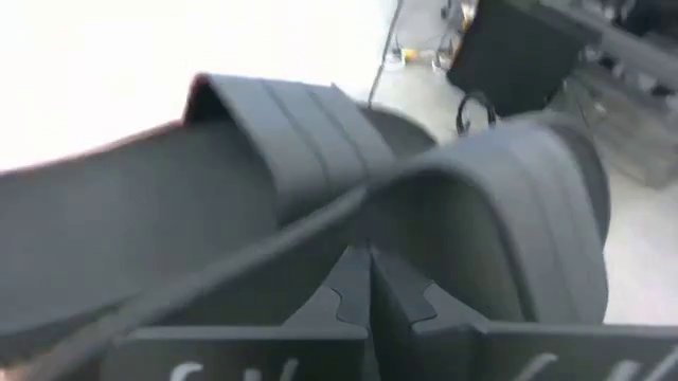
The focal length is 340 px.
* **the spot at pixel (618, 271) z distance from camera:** 149 centimeters.
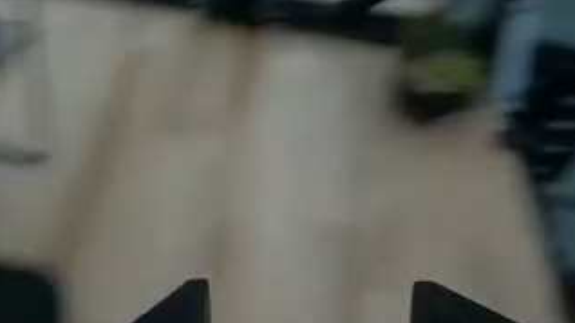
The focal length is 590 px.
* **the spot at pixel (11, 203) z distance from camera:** 53 centimeters.
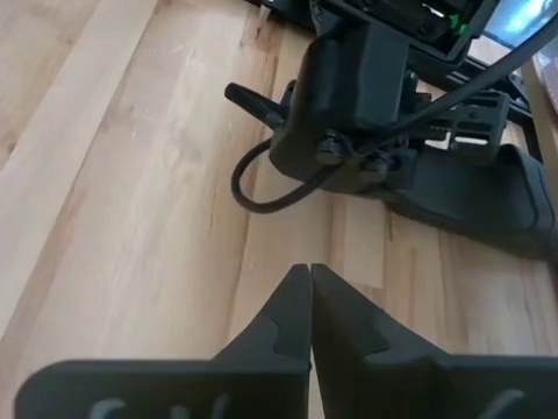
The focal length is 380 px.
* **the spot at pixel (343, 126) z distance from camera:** 18 centimeters.
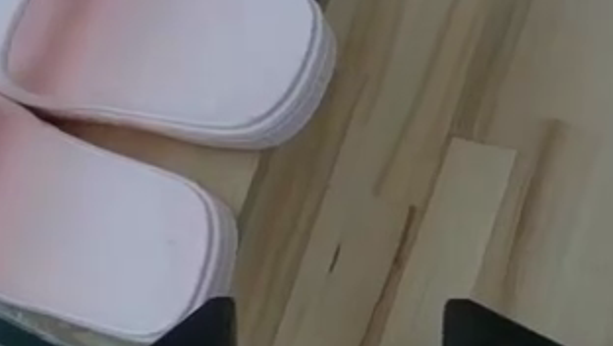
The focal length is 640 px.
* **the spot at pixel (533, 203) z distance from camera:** 39 centimeters.
